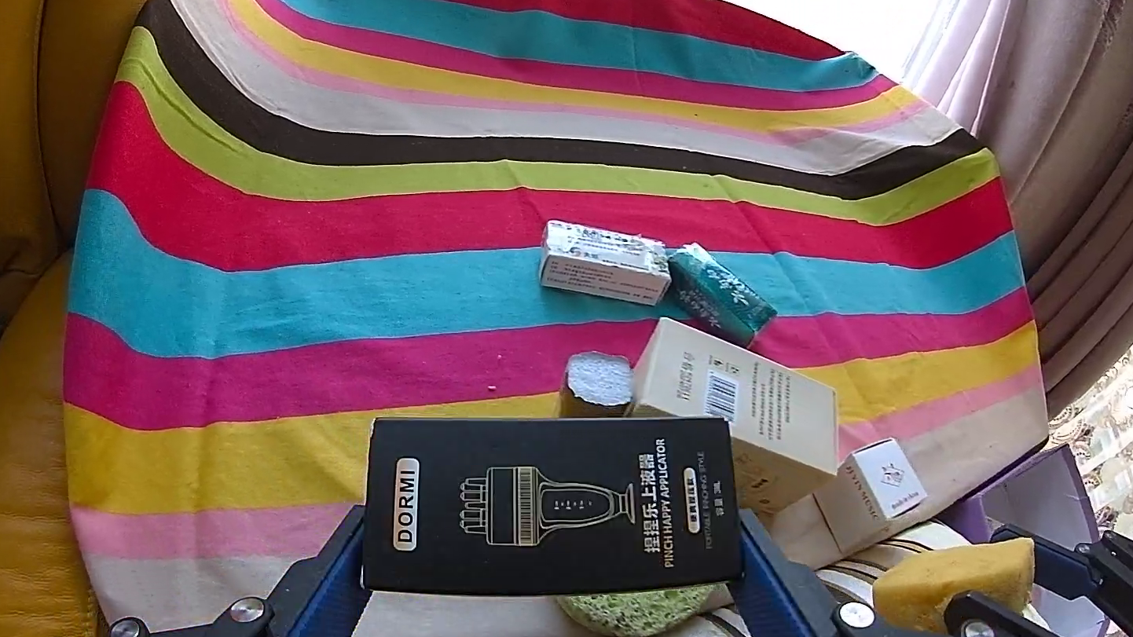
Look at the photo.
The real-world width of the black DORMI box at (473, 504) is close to 3.7 centimetres.
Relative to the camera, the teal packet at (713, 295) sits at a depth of 26.5 centimetres.
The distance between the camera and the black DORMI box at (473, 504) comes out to 9.6 centimetres.
